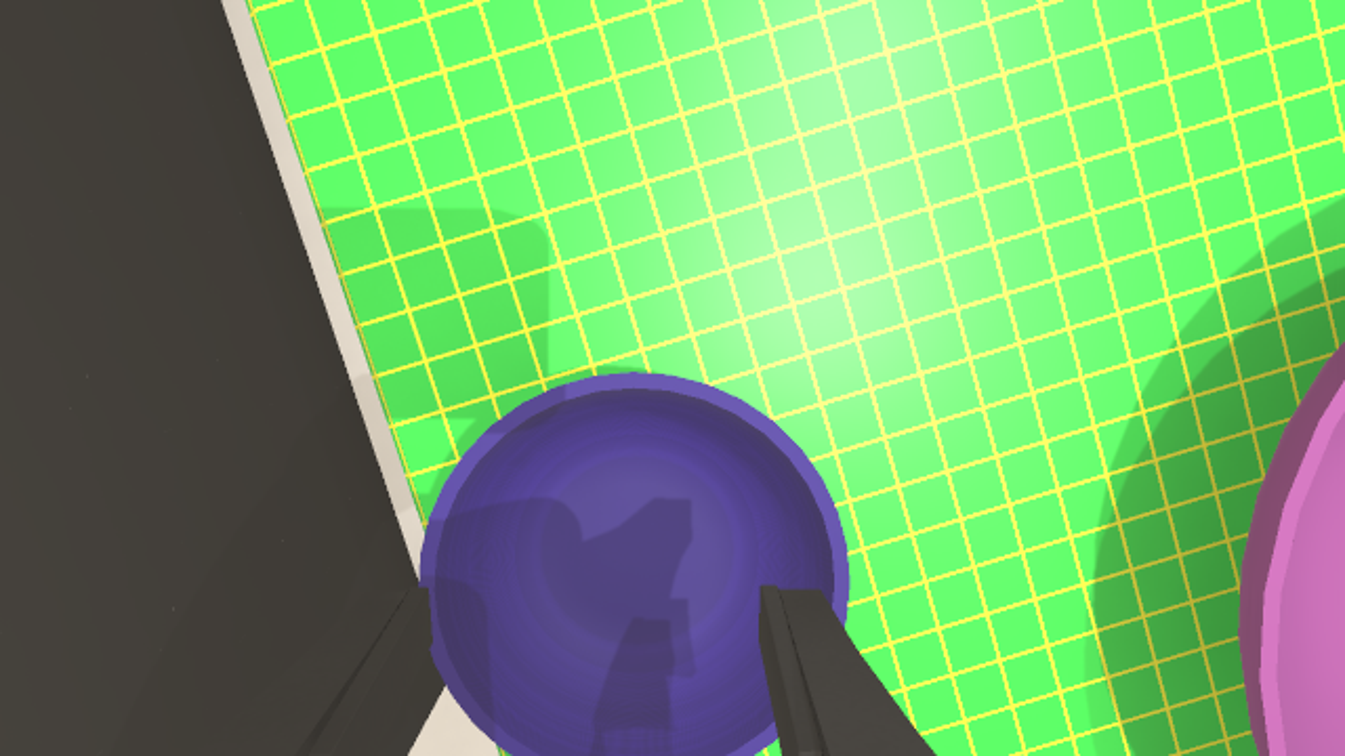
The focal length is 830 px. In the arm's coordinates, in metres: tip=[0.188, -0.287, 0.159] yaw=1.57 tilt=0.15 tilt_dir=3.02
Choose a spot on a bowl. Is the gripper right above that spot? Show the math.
Bowl: at (623, 568)
Spot straight below the gripper: (614, 505)
Offset right in the image ≈ 0.002 m
Offset up in the image ≈ -0.014 m
Image right, in the arm's axes = (cos(yaw), sin(yaw)) = (cos(1.57), sin(1.57)) = (0.001, 1.000)
Image up, in the arm's axes = (-sin(yaw), cos(yaw)) = (-1.000, 0.001)
Move = offset right * image right + offset up * image up = 0.002 * (0.001, 1.000) + (-0.014) * (-1.000, 0.001) = (0.014, 0.002) m
Goal = tip + move = (0.188, -0.287) + (0.014, 0.002) = (0.202, -0.285) m
Distance to move = sqrt(0.014^2 + 0.002^2) = 0.014 m
Lined up (within 0.02 m)? 0.014 < 0.02, so yes
